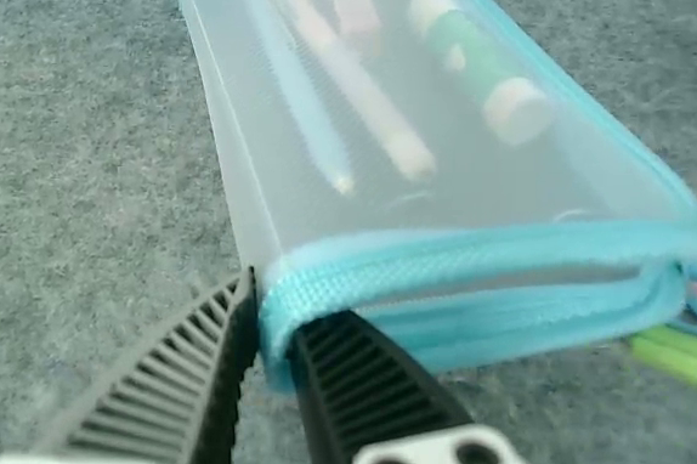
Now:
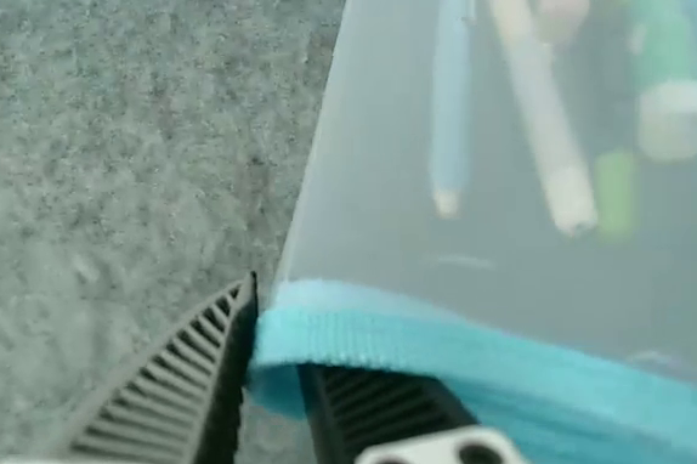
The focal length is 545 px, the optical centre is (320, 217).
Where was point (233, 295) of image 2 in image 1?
on the gripper
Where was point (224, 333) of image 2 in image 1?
on the gripper
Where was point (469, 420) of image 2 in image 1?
on the gripper
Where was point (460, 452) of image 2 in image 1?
on the gripper
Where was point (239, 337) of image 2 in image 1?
on the gripper
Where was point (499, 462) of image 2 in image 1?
on the gripper
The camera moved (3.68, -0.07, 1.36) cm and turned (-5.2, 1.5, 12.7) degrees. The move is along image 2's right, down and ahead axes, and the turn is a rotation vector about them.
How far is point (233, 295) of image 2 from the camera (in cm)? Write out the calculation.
In image 1: it moves with the camera, so can't triangulate
Estimated depth ≈ 11.3 cm
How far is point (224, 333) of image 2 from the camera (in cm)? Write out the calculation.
In image 1: it moves with the camera, so can't triangulate
Estimated depth ≈ 9.9 cm
